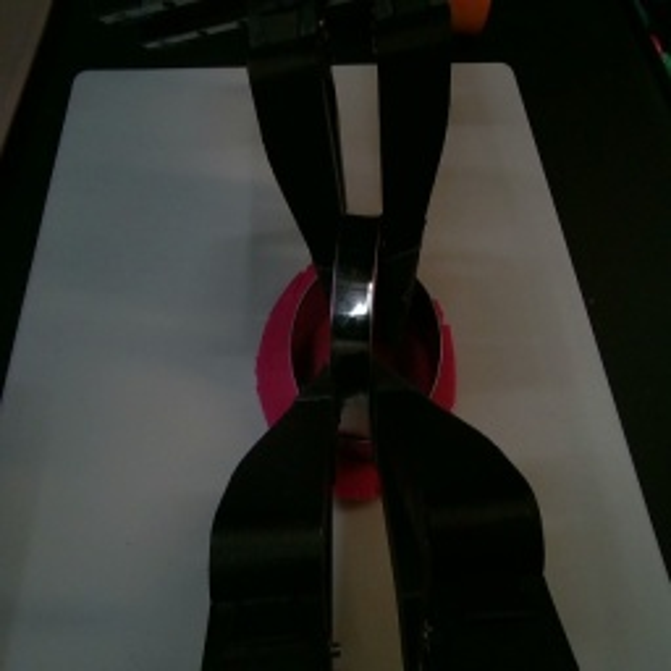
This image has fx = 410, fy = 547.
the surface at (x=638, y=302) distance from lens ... 7 inches.
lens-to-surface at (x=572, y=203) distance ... 8 inches.
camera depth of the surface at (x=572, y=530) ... 6 inches.
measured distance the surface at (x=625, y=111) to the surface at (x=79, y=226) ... 11 inches.
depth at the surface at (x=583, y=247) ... 8 inches.
